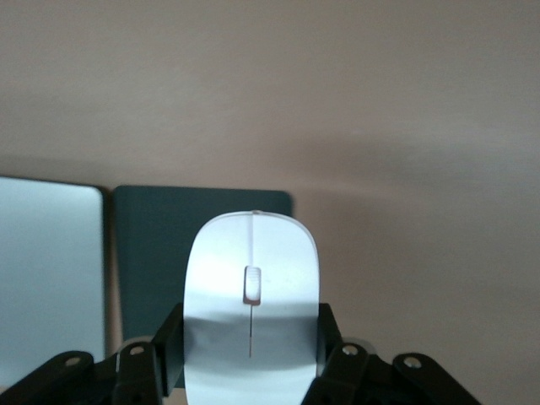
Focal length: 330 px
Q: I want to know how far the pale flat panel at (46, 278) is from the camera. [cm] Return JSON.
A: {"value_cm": 29.2}
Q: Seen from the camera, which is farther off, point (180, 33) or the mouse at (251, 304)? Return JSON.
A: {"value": "point (180, 33)"}
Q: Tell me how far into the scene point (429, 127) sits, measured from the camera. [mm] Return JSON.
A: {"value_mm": 273}
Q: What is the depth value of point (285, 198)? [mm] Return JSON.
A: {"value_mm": 285}
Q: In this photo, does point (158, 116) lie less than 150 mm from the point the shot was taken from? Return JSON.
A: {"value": false}
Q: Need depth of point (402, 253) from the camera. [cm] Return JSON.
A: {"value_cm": 29.7}
